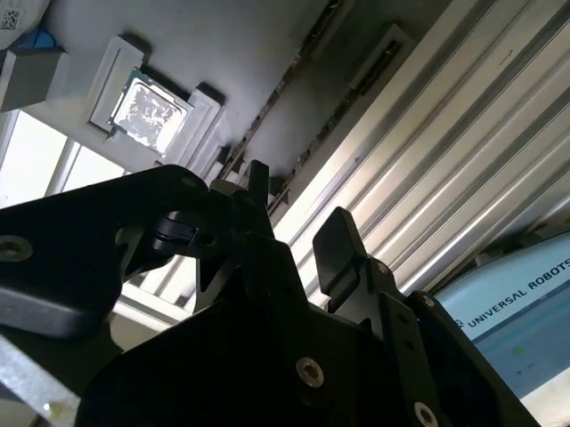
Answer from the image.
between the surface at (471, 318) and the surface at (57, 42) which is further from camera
The surface at (471, 318).
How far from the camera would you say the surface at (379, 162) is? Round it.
Roughly 23 cm.
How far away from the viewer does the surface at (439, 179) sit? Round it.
That's 24 cm.
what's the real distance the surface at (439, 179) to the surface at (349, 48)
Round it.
About 11 cm, straight-line.
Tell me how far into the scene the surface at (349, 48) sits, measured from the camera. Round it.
19 cm from the camera.
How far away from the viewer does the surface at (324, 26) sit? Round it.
It's roughly 17 cm from the lens.
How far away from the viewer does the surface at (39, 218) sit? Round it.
The camera is 7 cm from the surface at (39, 218).
